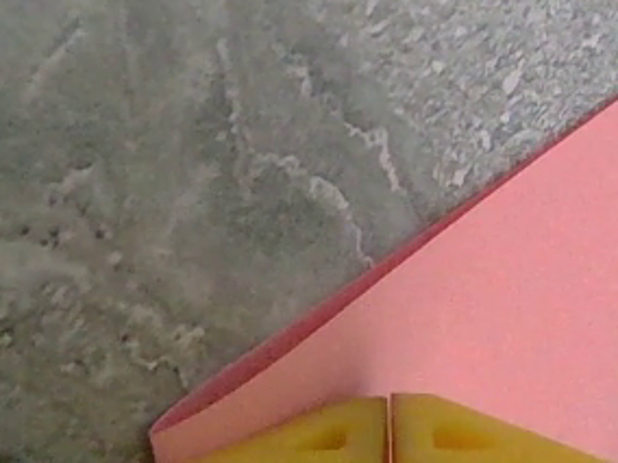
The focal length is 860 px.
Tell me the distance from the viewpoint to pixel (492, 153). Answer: 10.3 cm
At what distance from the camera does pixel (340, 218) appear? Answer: 8.6 cm
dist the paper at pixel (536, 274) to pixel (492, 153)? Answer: 2.5 cm
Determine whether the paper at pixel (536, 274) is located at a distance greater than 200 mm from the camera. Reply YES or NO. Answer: NO
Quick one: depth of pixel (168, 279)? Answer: 7.3 cm
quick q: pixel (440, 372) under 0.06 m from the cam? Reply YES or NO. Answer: NO
